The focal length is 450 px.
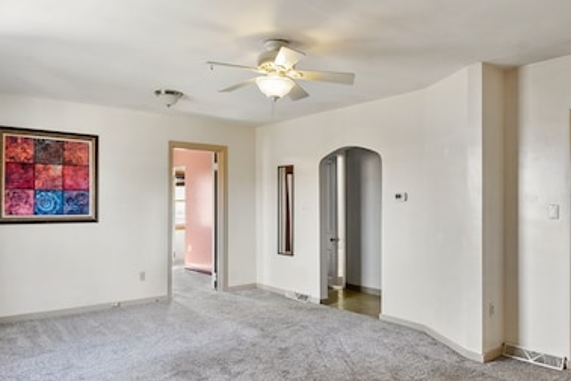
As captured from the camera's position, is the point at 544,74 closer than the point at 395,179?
Yes

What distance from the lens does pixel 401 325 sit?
480 cm

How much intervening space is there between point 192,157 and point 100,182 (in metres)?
3.41

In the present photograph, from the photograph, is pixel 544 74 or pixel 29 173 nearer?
pixel 544 74

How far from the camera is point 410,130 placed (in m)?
4.86

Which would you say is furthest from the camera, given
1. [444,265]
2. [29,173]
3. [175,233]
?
[175,233]

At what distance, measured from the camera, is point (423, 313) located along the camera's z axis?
15.0ft

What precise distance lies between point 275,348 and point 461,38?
2987 mm

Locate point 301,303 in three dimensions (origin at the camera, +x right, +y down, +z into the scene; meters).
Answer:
(0.22, 1.51, 5.95)

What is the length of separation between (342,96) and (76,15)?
2.88m

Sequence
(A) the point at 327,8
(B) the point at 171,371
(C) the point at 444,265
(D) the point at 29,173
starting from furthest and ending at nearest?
(D) the point at 29,173
(C) the point at 444,265
(B) the point at 171,371
(A) the point at 327,8

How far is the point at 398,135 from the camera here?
16.4ft

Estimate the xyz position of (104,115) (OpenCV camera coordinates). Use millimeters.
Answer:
(-2235, -917, 5632)

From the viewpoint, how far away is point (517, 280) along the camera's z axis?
3.83 m

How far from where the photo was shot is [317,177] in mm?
6028

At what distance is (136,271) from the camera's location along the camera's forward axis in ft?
19.1

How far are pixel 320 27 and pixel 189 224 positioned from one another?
675 cm

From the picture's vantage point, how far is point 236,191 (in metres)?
6.81

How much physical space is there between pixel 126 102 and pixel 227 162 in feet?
5.93

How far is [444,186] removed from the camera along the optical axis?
4275mm

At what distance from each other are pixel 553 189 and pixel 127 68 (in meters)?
3.75

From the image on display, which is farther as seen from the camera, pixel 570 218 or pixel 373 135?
pixel 373 135

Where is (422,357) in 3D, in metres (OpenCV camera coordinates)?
(1.18, 1.45, 3.81)
